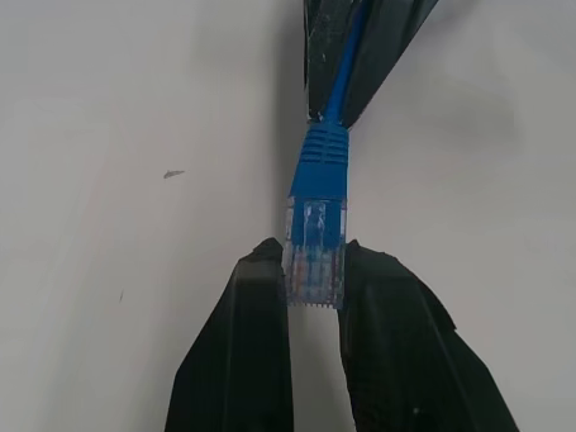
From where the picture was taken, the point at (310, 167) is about 0.103 m away.
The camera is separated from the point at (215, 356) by 0.068 m.
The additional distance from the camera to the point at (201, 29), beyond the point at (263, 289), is 0.128 m.
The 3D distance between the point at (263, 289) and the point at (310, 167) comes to 0.034 m.
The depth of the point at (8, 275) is 0.146 m.
